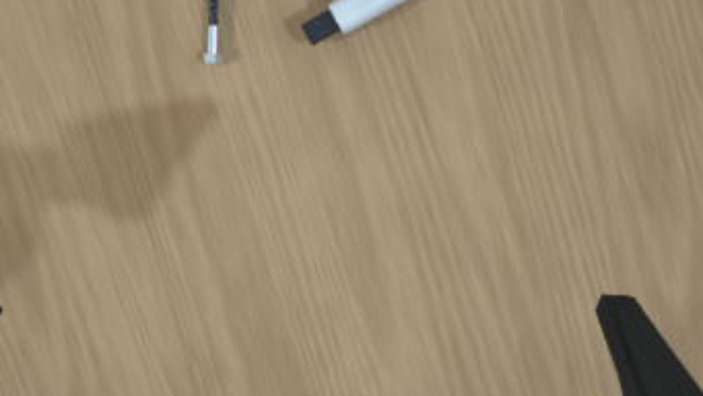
**Question:** I need the approach-axis distance from the fingertips to the bolt. (in cm)
**Answer:** 14.0 cm.

**Question:** From the fingertips, how far forward (along the gripper axis) is the point at (50, 81)? (in cm)
**Answer:** 13.5 cm.

**Question:** How far forward until the jaws are level with the point at (54, 40)? (in cm)
**Answer:** 14.3 cm.

